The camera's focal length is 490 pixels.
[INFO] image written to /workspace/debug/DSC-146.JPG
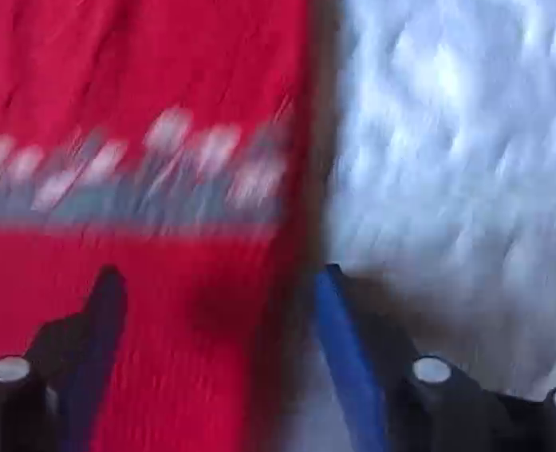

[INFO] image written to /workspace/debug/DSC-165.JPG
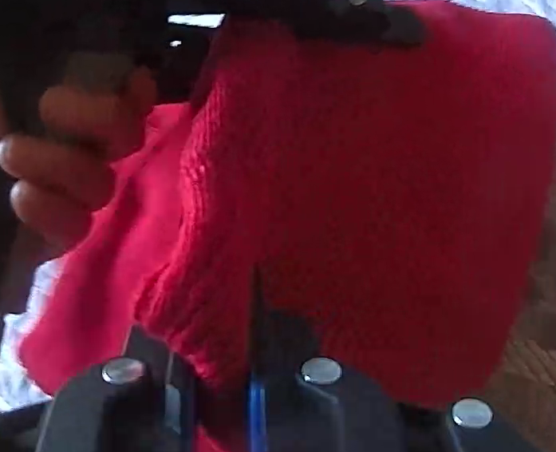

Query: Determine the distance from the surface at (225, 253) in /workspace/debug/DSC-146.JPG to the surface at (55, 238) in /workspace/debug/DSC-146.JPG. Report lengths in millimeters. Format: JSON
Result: {"estimate_mm": 62}
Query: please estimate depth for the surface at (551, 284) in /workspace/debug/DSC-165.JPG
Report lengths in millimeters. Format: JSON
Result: {"estimate_mm": 229}
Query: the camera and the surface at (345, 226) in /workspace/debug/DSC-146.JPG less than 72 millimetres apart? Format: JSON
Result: {"estimate": false}
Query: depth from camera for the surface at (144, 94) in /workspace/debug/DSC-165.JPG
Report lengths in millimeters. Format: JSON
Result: {"estimate_mm": 151}
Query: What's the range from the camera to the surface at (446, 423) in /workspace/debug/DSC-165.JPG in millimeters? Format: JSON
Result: {"estimate_mm": 74}
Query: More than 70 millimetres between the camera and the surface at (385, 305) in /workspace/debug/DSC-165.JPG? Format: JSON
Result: {"estimate": true}
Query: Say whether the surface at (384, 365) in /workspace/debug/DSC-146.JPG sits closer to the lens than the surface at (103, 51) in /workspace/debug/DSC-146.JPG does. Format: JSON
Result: {"estimate": true}
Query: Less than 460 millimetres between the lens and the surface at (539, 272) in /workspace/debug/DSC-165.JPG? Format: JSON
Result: {"estimate": true}
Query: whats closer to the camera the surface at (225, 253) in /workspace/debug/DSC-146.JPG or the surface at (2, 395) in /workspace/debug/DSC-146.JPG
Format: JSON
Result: {"estimate": "surface at (2, 395) in /workspace/debug/DSC-146.JPG"}
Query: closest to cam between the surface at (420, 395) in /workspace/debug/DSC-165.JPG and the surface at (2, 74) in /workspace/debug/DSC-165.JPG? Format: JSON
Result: {"estimate": "surface at (2, 74) in /workspace/debug/DSC-165.JPG"}
